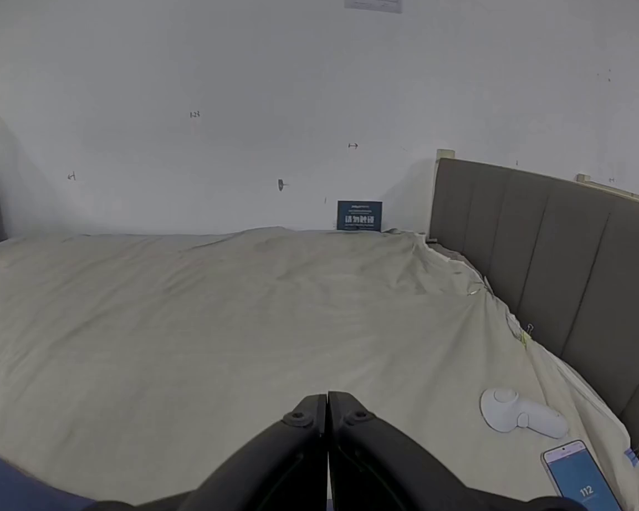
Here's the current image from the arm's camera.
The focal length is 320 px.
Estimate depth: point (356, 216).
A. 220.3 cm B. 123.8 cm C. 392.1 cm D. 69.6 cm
B.

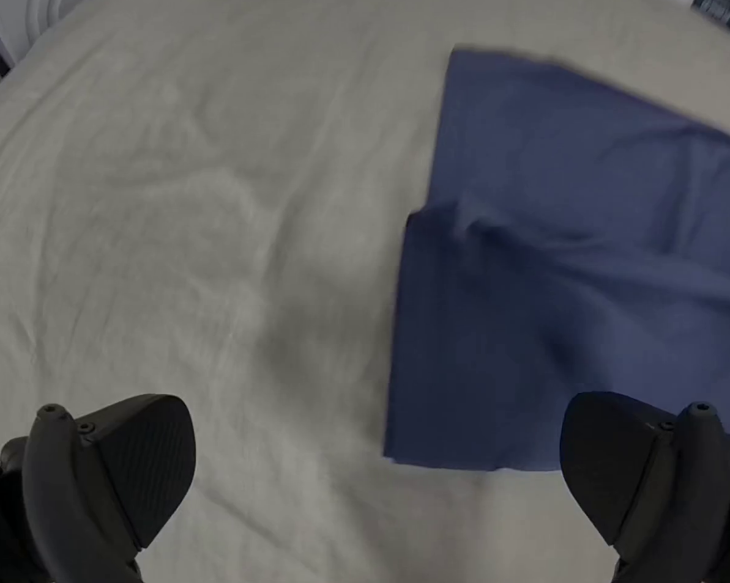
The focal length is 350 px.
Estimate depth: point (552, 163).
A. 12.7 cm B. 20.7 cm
B.

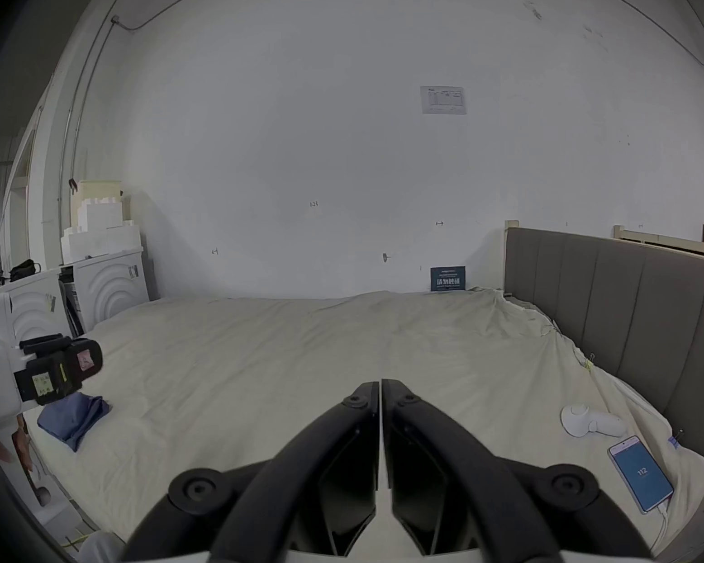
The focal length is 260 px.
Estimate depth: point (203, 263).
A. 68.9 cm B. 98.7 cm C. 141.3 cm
C.

